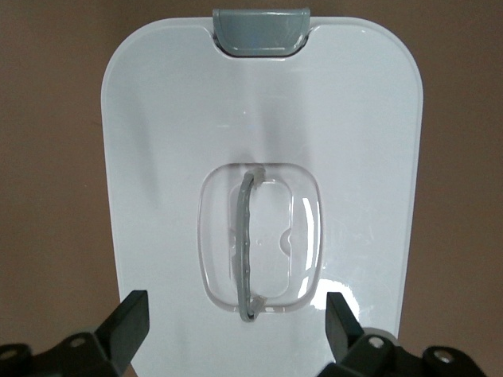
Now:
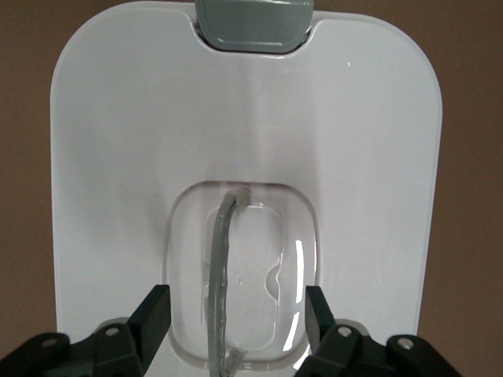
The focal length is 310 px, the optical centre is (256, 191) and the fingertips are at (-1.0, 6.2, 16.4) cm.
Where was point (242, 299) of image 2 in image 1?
[261, 257]
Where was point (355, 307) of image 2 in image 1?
[352, 260]
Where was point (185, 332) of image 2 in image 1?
[218, 284]
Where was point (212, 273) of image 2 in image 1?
[237, 237]
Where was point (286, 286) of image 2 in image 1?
[296, 246]
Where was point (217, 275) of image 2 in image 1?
[241, 238]
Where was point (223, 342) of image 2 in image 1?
[248, 289]
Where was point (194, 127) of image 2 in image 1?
[217, 121]
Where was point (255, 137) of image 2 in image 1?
[266, 127]
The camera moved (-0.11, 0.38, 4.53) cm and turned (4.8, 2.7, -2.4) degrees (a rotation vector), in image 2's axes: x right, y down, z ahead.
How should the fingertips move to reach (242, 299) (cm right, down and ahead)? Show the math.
Match in image 1: (261, 257)
Lens distortion: small, but the shift is too small to rely on once the turn is undone
Depth by eye ≈ 19.9 cm
Right of the camera = (x - centre x) · depth / focal length = (242 - 256) · 19.9 / 310 = -0.9 cm
Down from the camera = (y - centre y) · depth / focal length = (299 - 191) · 19.9 / 310 = 6.9 cm
From the fingertips = (right, down, depth) - fingertips = (-0.9, 6.9, 19.9) - (-1.0, 6.2, 16.4) = (0.1, 0.7, 3.5) cm
Between the fingers? no
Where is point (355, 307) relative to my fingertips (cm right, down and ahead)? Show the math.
Match in image 1: (352, 260)
Lens distortion: small
Corrected for the turn = (352, 260) rotated by (-4.8, -2.7, 2.4) degrees = (335, 290)
Shift in x = 335 - 355 = -20 px
Pixels from centre = 335 - 256 = 79 px
Depth = (focal length · move right - pixels from centre · move ahead) / shift = (310 · (-0.11) - 79 · 4.53) / (-20) = (-34.1 - 357.87) / (-20) = -391.97 / (-20) = 19.6 cm
Right of the camera = (x - centre x) · depth / focal length = (355 - 256) · 19.6 / 310 = 6.3 cm
Down from the camera = (y - centre y) · depth / focal length = (307 - 191) · 19.6 / 310 = 7.3 cm
From the fingertips = (right, down, depth) - fingertips = (6.3, 7.3, 19.6) - (-1.0, 6.2, 16.4) = (7.3, 1.1, 3.2) cm
Between the fingers? no
